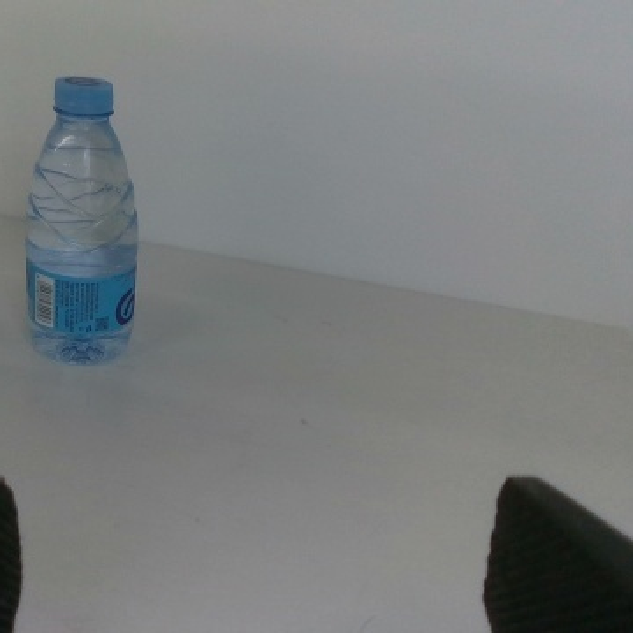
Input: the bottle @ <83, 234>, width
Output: 6.0 cm.
